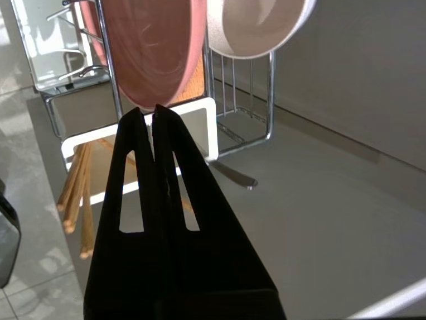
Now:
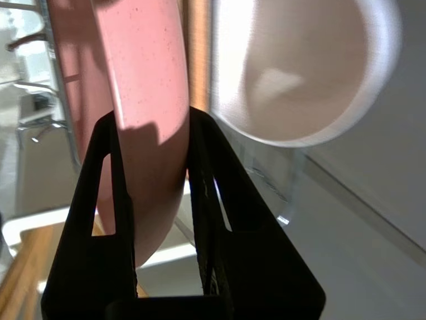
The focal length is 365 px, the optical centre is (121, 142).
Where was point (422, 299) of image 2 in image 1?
[382, 194]
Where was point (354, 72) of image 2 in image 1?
out of view
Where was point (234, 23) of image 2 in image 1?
out of view
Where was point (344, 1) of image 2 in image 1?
out of view
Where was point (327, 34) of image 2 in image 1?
out of view
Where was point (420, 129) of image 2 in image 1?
[356, 57]
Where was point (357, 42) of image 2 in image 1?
out of view
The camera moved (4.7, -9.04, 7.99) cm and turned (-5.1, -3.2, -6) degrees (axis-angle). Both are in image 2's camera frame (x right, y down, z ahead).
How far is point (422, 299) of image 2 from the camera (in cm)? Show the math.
Match in image 1: (382, 194)
Lens distortion: small
Corrected for the turn = (382, 194) rotated by (5.1, 3.2, 6) degrees = (405, 192)
Disparity in y = 192 - 299 = -107 px
Pixels from centre = 192 - 142 = 50 px
Depth = (focal length · move down - pixels from centre · move ahead) / disparity = (365 · (-9.04) - 50 · 7.99) / (-107) = (-3299.6 - 399.5) / (-107) = -3699.1 / (-107) = 34.6 cm
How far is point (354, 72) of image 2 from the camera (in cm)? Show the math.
Match in image 1: out of view, so can't triangulate
Depth ≈ 19.7 cm
